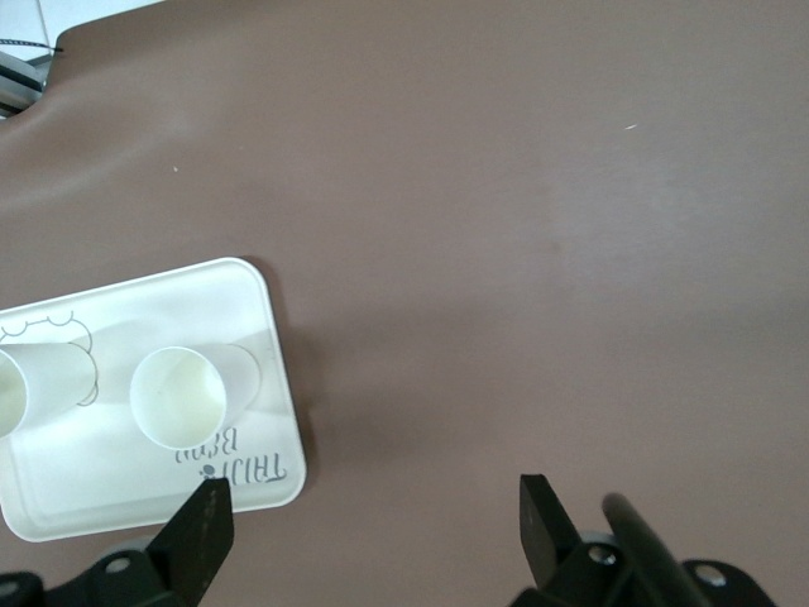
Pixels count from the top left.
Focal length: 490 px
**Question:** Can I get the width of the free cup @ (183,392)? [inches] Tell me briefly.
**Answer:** 3.6 inches, roughly.

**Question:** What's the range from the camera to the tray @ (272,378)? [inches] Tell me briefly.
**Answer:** 16.7 inches.

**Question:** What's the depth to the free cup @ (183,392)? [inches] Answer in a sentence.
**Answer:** Its depth is about 15.8 inches.

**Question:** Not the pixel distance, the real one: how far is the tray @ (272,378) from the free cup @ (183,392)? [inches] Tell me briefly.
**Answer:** About 2.8 inches.

